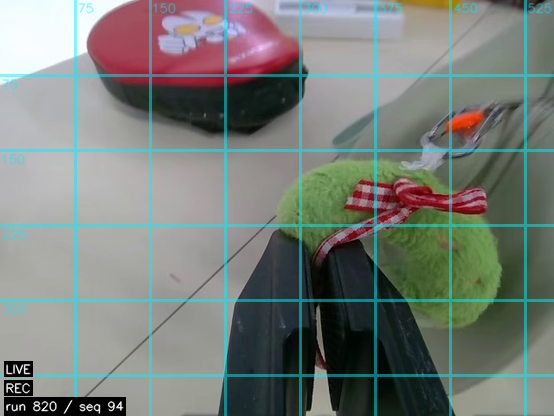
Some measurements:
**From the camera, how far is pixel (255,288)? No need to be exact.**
7 cm

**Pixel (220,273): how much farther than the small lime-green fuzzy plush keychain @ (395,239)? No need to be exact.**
16 cm

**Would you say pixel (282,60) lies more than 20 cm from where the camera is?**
Yes

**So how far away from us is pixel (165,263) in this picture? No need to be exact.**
25 cm

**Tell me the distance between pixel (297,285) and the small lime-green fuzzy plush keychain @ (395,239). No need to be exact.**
4 cm

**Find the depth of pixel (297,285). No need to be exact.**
6 cm

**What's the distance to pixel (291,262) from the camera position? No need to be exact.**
7 cm

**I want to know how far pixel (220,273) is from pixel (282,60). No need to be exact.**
20 cm

